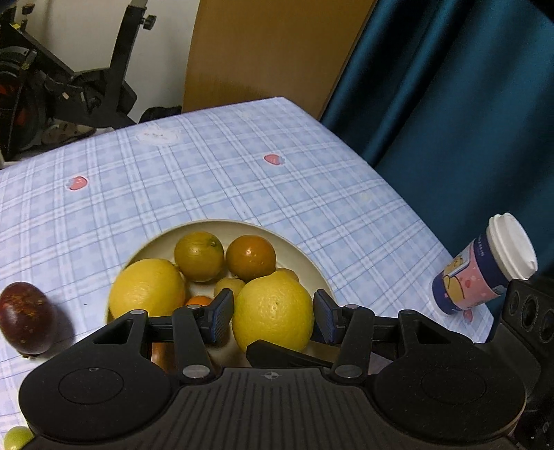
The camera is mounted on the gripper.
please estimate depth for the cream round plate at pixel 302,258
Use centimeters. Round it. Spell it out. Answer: Twenty-four centimetres.
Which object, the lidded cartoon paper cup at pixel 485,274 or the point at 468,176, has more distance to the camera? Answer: The point at 468,176.
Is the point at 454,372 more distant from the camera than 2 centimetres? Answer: Yes.
